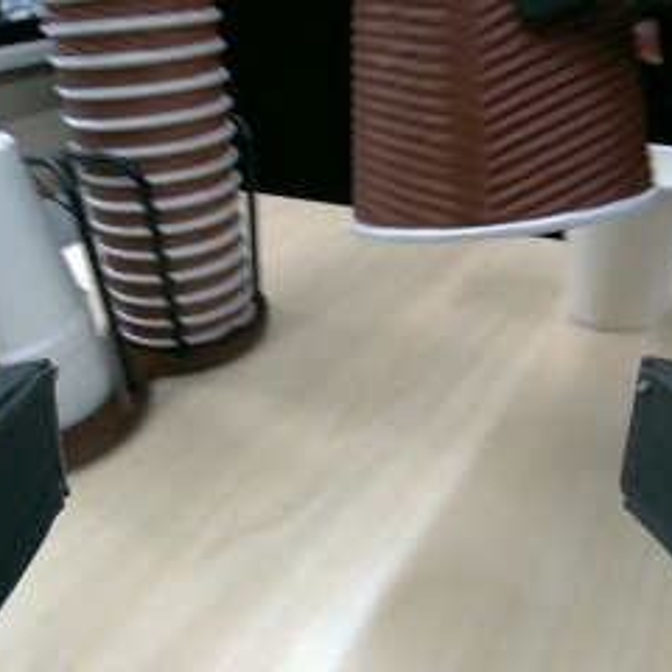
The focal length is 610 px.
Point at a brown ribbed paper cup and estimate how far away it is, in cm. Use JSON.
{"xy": [502, 127], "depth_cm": 14.8}
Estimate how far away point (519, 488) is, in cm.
26.0
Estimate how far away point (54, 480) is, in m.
0.091
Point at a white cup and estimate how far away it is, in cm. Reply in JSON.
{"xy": [628, 247], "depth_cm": 31.9}
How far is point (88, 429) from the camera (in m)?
0.303
